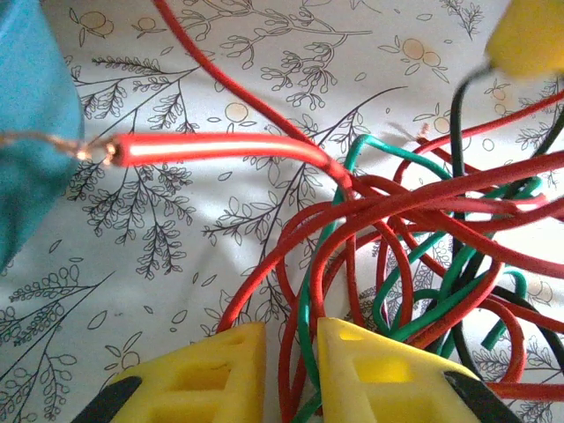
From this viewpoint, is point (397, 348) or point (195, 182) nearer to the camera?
point (397, 348)

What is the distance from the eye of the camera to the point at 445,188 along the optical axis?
69 mm

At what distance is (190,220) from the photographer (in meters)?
0.116

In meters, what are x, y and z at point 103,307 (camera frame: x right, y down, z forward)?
(-0.055, 0.029, 0.103)

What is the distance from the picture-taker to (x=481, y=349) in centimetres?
11.9

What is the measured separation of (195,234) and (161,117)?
4.7cm

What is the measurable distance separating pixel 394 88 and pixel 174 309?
0.418 ft

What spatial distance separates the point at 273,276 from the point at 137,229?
0.155 feet

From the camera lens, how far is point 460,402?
0.179ft

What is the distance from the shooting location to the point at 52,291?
0.334 feet

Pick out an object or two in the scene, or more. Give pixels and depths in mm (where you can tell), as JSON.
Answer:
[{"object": "flowered worktop", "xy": [176, 291], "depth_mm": 108}, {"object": "cables", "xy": [397, 229]}]

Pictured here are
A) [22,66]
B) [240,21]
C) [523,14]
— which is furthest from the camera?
[240,21]

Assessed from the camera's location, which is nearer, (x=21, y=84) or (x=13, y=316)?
(x=21, y=84)

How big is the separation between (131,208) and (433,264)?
10.7 centimetres

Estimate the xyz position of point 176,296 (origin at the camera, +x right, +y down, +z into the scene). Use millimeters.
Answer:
(-34, 27, 108)

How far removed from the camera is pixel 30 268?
0.337 feet

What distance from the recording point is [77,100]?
10.4 cm

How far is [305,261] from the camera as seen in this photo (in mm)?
119
